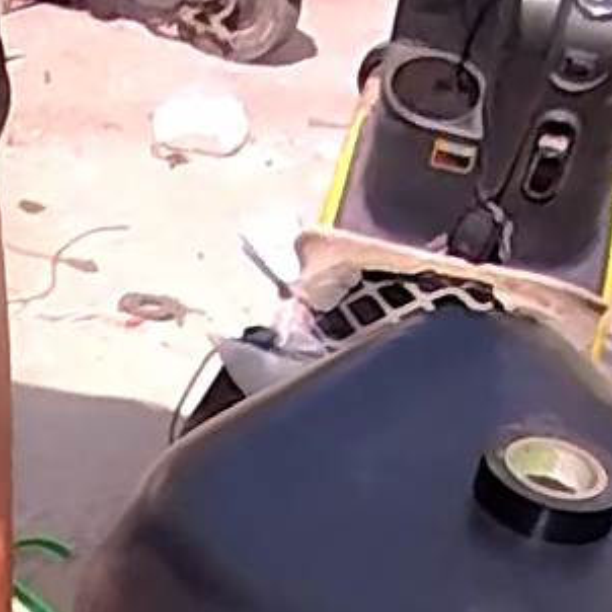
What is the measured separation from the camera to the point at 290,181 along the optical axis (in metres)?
2.151

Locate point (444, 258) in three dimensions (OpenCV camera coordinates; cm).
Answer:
(11.3, -3.8, 101.9)

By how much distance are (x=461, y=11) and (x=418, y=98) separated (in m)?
0.095

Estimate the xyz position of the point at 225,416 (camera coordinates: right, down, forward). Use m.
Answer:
(-0.035, 0.049, 0.541)

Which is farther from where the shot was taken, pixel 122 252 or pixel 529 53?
pixel 122 252

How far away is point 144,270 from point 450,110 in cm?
94.7

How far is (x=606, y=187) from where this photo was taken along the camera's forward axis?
3.362ft

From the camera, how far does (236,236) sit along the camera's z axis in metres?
1.950

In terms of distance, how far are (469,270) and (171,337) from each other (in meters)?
0.797

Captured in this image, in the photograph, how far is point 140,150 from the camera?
86.58 inches

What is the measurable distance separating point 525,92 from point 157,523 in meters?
0.568

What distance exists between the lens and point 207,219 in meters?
1.983

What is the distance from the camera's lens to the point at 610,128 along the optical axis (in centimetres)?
96.1

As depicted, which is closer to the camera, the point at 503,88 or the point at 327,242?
the point at 503,88

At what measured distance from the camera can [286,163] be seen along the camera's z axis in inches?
86.76

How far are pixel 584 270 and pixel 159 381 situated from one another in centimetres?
80.4

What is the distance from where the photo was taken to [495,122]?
37.67 inches

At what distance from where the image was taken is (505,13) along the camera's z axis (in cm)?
92.4

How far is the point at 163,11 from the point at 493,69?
1.662m

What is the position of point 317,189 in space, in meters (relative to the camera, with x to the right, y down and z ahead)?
(0.018, -0.200, 2.162)

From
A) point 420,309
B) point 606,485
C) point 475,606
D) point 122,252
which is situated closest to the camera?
point 475,606

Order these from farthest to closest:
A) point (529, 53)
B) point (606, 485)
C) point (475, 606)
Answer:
point (529, 53), point (606, 485), point (475, 606)

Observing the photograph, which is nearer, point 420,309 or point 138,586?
point 138,586
